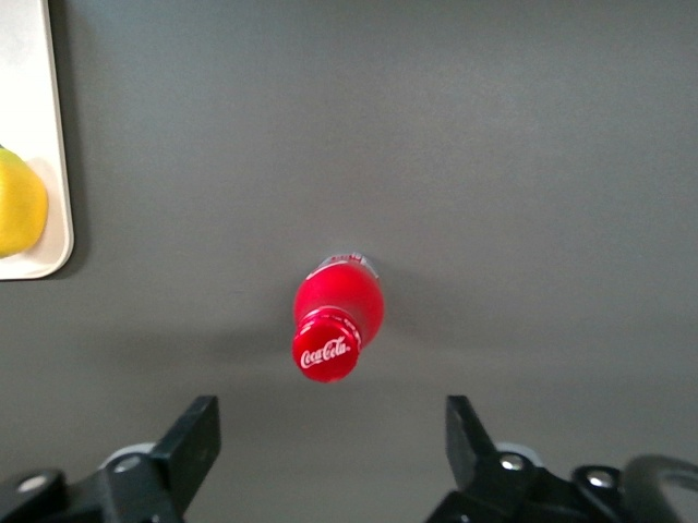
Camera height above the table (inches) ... 13.5
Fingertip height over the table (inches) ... 7.6
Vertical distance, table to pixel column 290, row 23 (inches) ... 0.0
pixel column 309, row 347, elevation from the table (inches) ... 7.0
